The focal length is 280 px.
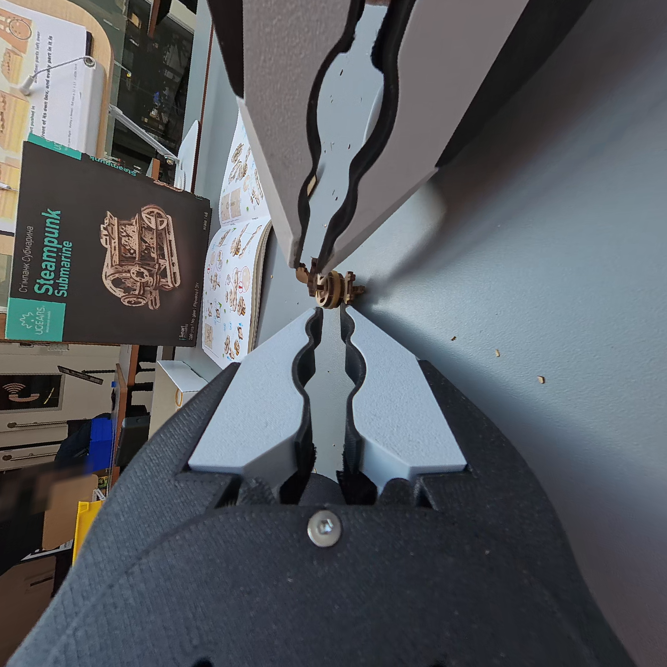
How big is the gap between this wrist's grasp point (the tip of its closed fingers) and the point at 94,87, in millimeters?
505

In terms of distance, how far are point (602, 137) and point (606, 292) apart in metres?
0.045

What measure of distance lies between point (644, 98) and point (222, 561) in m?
0.144

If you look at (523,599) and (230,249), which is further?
(230,249)

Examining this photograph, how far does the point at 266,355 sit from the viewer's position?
0.099m

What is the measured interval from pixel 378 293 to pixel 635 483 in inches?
4.13

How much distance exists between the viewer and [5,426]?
334.0 centimetres

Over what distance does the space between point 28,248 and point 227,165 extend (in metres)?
0.214

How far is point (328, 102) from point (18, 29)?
492 mm

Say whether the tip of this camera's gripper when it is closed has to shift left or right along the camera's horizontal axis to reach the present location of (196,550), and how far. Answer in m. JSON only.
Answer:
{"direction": "left", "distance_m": 0.023}

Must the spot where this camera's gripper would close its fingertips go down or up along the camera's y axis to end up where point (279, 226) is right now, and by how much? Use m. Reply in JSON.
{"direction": "up", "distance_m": 0.029}

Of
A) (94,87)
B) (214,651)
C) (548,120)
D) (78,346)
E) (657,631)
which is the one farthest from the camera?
(78,346)

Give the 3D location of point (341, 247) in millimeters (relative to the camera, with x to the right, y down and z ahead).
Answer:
(3, -35, 113)

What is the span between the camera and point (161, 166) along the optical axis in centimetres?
413.7

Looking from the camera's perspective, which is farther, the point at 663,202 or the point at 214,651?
the point at 663,202

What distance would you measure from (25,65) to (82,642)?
0.624 metres

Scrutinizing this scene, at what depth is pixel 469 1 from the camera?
65 millimetres

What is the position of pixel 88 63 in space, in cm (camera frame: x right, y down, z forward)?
(-32.3, -35.5, 36.8)

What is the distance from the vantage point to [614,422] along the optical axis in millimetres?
73

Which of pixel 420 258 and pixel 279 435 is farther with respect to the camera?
pixel 420 258

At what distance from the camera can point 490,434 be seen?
7.1 cm

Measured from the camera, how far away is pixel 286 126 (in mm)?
83

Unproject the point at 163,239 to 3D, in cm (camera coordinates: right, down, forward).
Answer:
(-20.9, -11.6, 34.3)

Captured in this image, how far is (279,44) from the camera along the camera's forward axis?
7.0cm

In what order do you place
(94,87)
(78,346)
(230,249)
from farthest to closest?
(78,346) > (94,87) > (230,249)

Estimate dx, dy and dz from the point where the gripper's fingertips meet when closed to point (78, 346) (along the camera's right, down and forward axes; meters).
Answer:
(-3.404, 0.184, 3.581)

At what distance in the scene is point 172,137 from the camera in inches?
170.28
